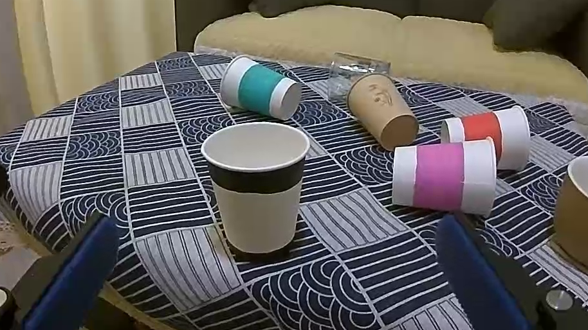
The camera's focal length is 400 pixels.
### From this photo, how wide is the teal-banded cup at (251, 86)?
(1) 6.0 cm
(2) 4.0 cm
1

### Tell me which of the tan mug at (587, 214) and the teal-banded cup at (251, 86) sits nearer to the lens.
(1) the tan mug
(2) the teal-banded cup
1

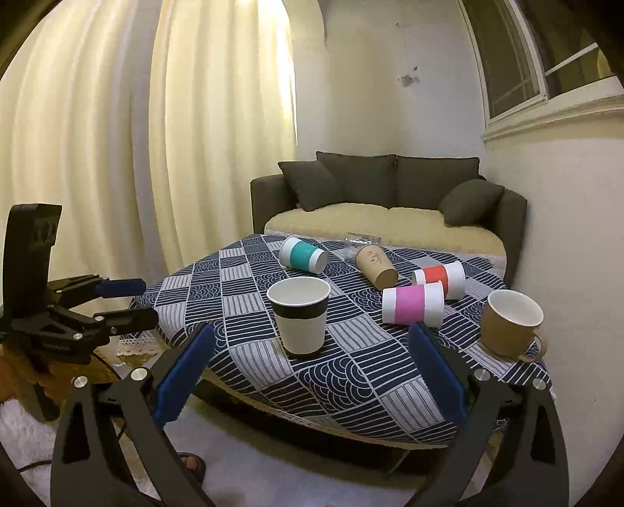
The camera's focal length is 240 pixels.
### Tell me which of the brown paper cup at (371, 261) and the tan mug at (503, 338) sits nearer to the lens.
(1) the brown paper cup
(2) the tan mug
2

